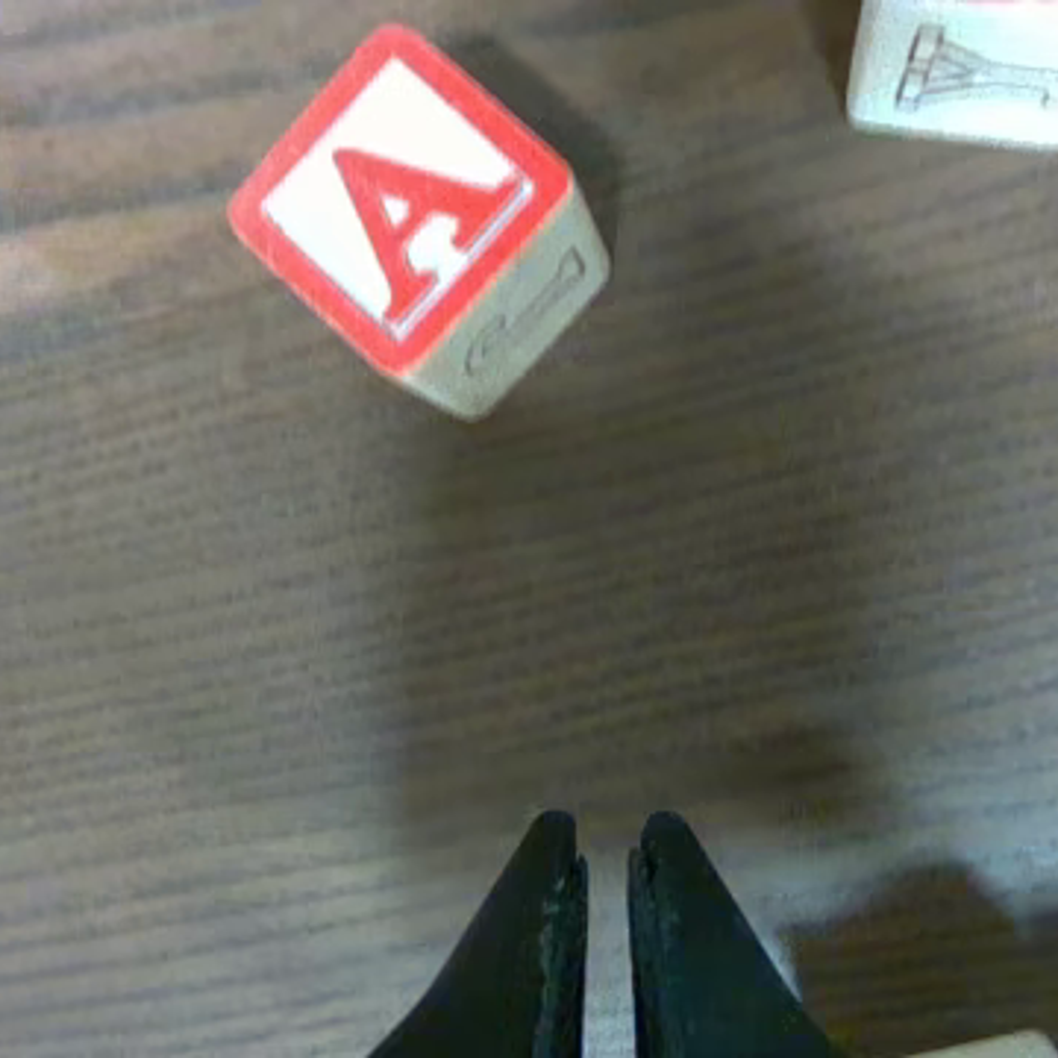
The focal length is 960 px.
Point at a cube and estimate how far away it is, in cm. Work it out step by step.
Pixel: (409, 210)
Edge pixels: (303, 116), (553, 338)
Size in the image = sqrt((553 - 303)^2 + (338 - 116)^2) = 334 px
Actual size ≈ 3.9 cm
Depth = focal length * actual size / size in the image = 960 * 3.9 / 334 = 11.2 cm
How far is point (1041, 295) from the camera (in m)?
0.122
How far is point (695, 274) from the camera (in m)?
0.128
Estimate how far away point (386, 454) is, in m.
0.133
